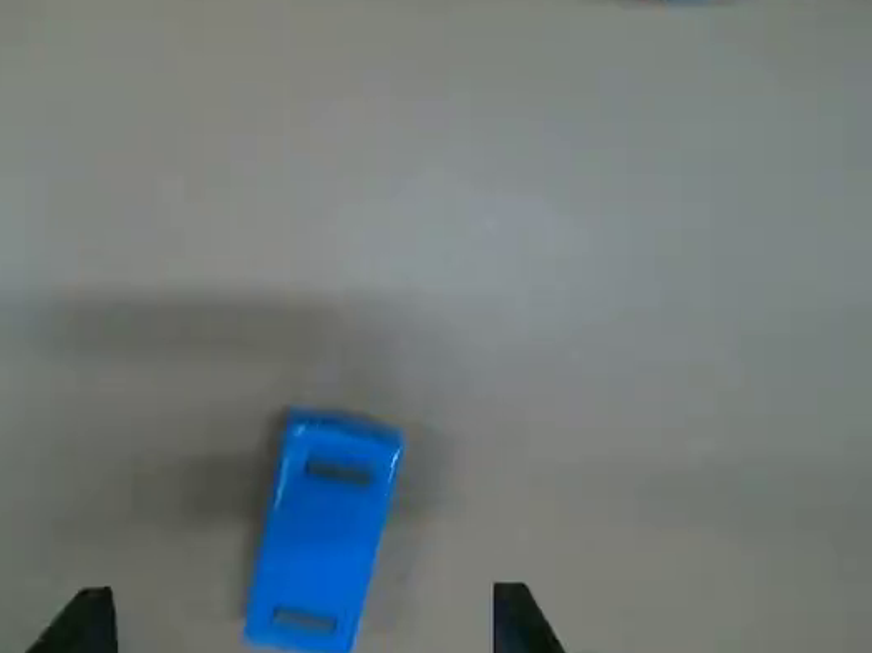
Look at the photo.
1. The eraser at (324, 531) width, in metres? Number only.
0.052
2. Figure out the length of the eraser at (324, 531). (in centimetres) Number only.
11.4
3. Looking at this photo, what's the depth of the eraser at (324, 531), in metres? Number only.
0.289
